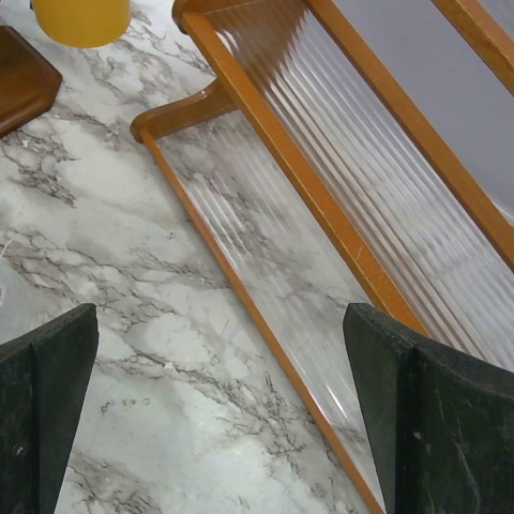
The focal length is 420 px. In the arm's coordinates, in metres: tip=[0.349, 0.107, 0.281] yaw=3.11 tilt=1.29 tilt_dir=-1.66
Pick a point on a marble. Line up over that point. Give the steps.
Marble: pixel (194, 425)
Spot straight below the gripper: (169, 390)
Gap right in the picture ≈ 0.024 m
Gap up in the picture ≈ -0.030 m
Picture right, in the arm's axes = (cos(yaw), sin(yaw)) = (cos(3.11), sin(3.11)) = (-1.000, 0.032)
Picture up, in the arm's axes = (-sin(yaw), cos(yaw)) = (-0.032, -1.000)
Move = gap right × picture right + gap up × picture up = 0.024 × (-1.000, 0.032) + (-0.030) × (-0.032, -1.000) = (-0.023, 0.031) m
New position = tip + move = (0.349, 0.107) + (-0.023, 0.031) = (0.326, 0.138) m
Length of the move = √((-0.023)² + 0.031²) = 0.039 m
Lined up before the move (within 0.02 m)? 0.039 ≥ 0.02, so no
